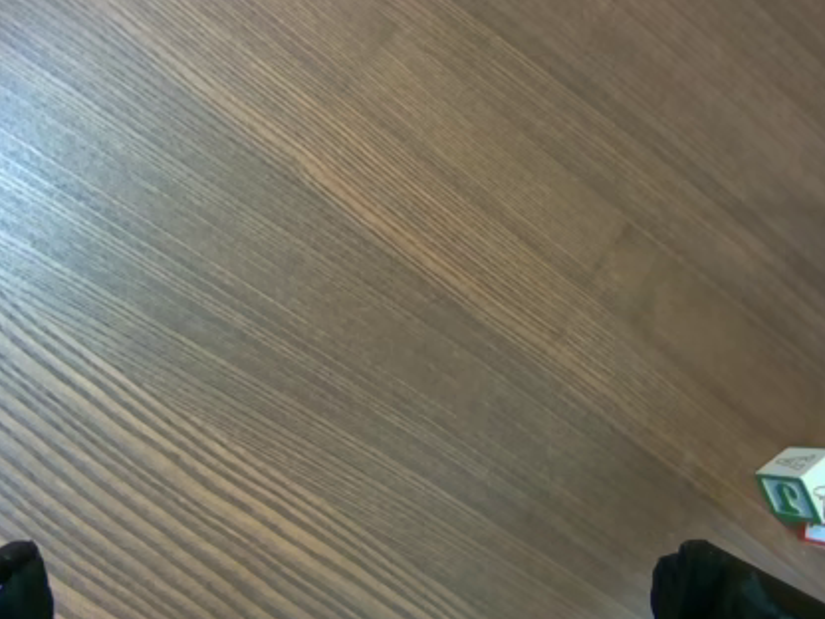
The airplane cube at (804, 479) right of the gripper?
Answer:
Yes.
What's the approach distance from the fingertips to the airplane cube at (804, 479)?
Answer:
That'd be 207 mm.
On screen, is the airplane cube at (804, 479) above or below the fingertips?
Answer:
In the picture, the airplane cube at (804, 479) is above the fingertips.
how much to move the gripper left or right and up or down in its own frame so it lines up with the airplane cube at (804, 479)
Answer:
The gripper should go 237 mm to the right and 141 mm down.
